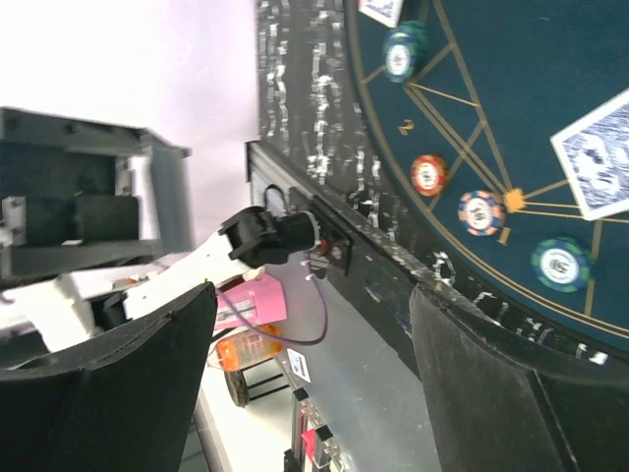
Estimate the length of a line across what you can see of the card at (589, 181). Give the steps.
Real size ≈ 7.1 cm
Edge pixels: (589, 113), (589, 219)
Apparent size = 219 - 113 = 106 px
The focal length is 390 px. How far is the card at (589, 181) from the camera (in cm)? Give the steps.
Distance from the camera = focal length × real size / apparent size = 390 × 7.1 / 106 = 26.1 cm
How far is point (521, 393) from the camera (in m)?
0.068
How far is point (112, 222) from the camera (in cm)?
31.5
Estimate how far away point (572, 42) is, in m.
0.248
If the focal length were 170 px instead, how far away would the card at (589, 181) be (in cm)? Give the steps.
Distance from the camera = focal length × real size / apparent size = 170 × 7.1 / 106 = 11.4 cm
